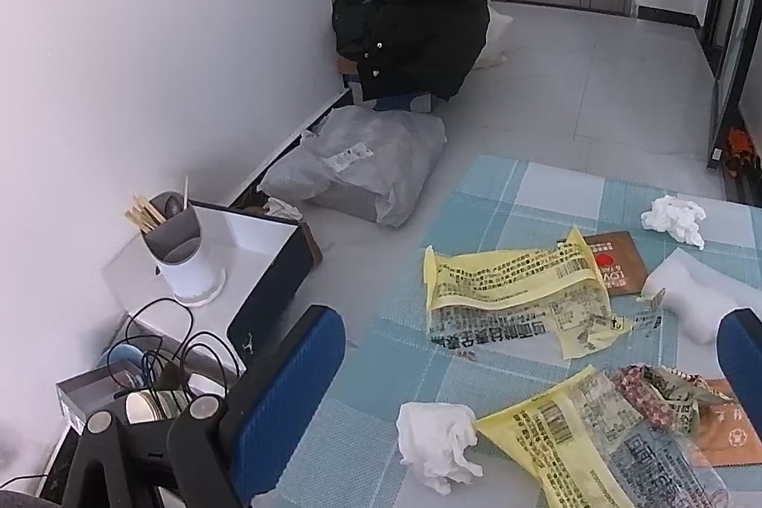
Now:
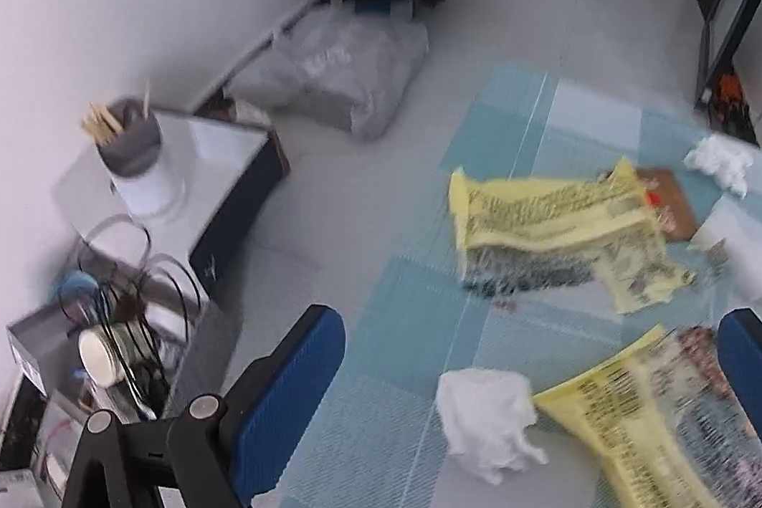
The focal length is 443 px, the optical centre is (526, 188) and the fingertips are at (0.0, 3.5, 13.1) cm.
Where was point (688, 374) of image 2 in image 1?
[620, 408]
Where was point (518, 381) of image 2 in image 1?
[464, 411]
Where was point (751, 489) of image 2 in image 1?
out of view
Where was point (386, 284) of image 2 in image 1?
[370, 339]
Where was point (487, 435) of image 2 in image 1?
[431, 451]
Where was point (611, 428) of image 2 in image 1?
[543, 452]
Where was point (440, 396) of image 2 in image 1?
[399, 421]
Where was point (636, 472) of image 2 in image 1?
[567, 492]
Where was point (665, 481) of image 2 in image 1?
[597, 502]
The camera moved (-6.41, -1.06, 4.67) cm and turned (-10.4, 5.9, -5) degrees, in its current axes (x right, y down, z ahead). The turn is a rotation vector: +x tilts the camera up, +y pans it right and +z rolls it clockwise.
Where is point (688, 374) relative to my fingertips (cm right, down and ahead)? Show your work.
Match in image 1: (620, 408)
Lens distortion: too large to triangulate
Depth by eye ≈ 20.5 cm
Right of the camera ≈ 8.4 cm
Down from the camera ≈ 9.7 cm
Offset = (right, down, depth) - fingertips = (8.4, 9.7, 20.5) - (0.0, 3.5, 13.1) = (8.4, 6.2, 7.4) cm
Between the fingers? no
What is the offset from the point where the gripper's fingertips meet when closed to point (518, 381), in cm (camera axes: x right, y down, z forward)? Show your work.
Match in image 1: (464, 411)
Lens distortion: too large to triangulate
Depth by eye ≈ 18.7 cm
Right of the camera ≈ -0.4 cm
Down from the camera ≈ 8.8 cm
Offset = (right, down, depth) - fingertips = (-0.4, 8.8, 18.7) - (0.0, 3.5, 13.1) = (-0.4, 5.3, 5.6) cm
Between the fingers? no
